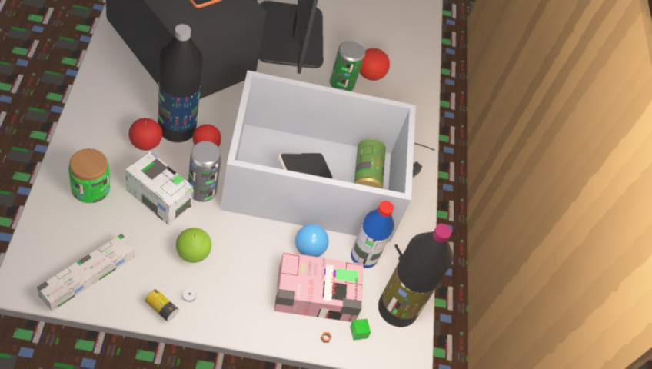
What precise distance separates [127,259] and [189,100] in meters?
0.361

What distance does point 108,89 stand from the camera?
1.867m

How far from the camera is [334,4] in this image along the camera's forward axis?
7.152 ft

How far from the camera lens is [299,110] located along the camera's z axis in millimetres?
1821

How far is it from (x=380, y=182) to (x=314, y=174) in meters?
0.147

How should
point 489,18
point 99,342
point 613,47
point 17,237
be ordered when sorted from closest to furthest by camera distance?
1. point 17,237
2. point 613,47
3. point 99,342
4. point 489,18

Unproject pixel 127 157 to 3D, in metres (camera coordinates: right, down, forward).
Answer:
(-0.438, -0.058, 1.768)

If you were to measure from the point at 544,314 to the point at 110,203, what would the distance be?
99.9cm

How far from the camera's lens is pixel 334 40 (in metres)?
2.101

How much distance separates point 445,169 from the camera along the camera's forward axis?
8.924 ft

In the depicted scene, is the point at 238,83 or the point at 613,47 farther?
the point at 238,83

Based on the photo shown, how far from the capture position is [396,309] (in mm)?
1603

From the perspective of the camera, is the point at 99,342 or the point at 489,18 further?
the point at 489,18

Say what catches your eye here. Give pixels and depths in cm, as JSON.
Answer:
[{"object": "box", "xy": [319, 287], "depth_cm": 160.0}]

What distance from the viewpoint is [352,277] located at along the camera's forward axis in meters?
1.629

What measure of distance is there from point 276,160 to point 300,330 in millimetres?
422

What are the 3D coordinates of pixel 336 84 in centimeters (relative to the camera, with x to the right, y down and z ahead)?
(2.6, -24.6, 198.0)

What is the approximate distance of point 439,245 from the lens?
1442 millimetres
